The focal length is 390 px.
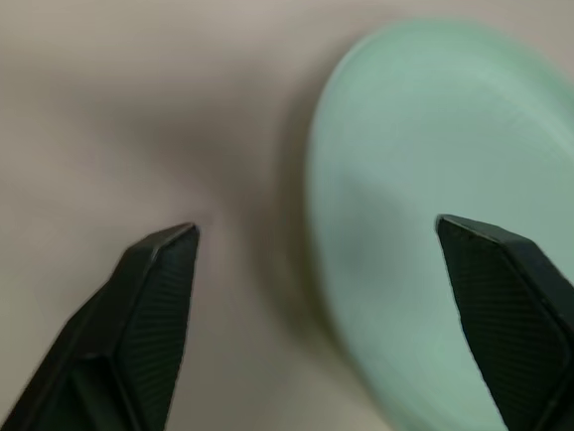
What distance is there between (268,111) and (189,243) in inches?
2.72

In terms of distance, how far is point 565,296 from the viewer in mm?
65

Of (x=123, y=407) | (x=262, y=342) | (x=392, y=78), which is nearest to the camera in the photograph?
(x=123, y=407)

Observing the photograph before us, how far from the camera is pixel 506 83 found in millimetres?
201

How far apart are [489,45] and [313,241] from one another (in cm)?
15.3

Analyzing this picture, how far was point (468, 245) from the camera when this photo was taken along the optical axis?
87mm

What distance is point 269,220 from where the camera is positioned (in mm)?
127

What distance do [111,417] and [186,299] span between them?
31 mm

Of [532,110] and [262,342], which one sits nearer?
[262,342]

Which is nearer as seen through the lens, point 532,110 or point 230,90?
point 230,90

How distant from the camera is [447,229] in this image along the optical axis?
98 millimetres

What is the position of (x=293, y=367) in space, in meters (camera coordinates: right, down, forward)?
(0.002, 0.043, 0.111)

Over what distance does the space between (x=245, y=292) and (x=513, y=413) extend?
71mm

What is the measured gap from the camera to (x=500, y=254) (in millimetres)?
74

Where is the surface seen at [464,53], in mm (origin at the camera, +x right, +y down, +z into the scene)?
(86, -79, 189)

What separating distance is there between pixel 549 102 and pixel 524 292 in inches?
7.50

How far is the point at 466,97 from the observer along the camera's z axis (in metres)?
0.190

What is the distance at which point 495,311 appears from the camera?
0.076m

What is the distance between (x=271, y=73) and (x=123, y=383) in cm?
12.2

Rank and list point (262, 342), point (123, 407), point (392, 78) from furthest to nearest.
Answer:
point (392, 78) → point (262, 342) → point (123, 407)

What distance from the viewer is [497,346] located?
76 millimetres

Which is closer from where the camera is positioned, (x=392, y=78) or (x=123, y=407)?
(x=123, y=407)

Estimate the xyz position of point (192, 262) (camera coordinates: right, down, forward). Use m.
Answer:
(-0.023, 0.011, 0.094)
